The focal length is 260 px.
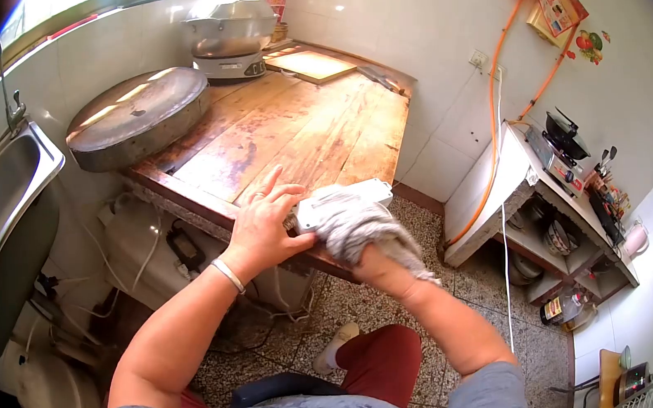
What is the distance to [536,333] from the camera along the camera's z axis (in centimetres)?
104.8

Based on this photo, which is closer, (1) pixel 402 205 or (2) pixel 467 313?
(2) pixel 467 313

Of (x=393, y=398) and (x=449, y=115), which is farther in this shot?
(x=449, y=115)

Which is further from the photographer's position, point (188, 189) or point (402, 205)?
point (402, 205)

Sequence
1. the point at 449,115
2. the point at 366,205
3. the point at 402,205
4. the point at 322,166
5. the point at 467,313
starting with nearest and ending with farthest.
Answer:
the point at 467,313 < the point at 366,205 < the point at 322,166 < the point at 449,115 < the point at 402,205

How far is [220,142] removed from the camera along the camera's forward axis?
0.485 m

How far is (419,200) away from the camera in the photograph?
1.575m

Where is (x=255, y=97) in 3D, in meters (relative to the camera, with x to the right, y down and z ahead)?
(-0.201, -0.300, 0.650)

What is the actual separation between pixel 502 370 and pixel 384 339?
35.1cm

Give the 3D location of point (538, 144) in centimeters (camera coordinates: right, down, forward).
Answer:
(99.3, -30.9, 86.8)

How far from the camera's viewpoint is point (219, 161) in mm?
451

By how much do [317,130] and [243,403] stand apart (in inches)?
23.71

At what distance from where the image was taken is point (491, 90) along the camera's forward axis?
3.415ft

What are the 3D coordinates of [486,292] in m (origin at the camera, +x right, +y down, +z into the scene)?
(0.952, 0.517, 1.226)

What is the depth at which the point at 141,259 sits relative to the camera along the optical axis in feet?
1.756

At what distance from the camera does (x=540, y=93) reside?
0.906 meters

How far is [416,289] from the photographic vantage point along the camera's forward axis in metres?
0.305

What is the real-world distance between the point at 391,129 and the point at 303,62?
495mm

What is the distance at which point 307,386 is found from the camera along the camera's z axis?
39.5 centimetres

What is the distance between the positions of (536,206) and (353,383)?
1.388 metres

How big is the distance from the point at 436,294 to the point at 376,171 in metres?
0.292

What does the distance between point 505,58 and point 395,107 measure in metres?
0.806

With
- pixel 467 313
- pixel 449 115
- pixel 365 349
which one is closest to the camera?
pixel 467 313
